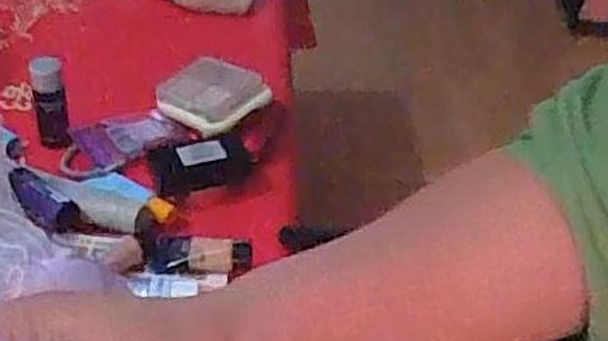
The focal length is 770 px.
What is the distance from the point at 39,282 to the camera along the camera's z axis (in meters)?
0.390

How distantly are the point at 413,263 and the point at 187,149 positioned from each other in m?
0.243

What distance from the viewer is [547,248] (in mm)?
343

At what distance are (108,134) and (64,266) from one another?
162mm

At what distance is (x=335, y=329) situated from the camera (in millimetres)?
290

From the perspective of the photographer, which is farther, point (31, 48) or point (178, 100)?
point (31, 48)

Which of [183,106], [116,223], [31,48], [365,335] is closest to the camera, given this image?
[365,335]

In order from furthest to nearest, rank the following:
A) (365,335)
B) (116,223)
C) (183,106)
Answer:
(183,106)
(116,223)
(365,335)

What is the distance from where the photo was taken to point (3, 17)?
2.248ft

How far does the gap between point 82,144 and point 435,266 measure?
0.314m

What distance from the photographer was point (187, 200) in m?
0.513

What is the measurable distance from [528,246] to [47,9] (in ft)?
1.750

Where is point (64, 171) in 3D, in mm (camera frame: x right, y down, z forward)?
(-169, 1, 526)

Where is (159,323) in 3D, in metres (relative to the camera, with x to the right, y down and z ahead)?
(-0.049, 0.052, 0.258)

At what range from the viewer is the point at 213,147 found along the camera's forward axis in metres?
0.527

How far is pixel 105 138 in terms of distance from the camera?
551 mm

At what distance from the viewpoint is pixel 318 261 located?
308mm

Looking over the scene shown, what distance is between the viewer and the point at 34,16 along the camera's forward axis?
0.694 meters

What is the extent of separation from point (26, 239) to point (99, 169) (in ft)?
0.393

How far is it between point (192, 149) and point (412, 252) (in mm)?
239

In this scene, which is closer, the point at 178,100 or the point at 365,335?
the point at 365,335

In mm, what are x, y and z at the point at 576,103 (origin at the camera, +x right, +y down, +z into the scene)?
(122, -31, 367)
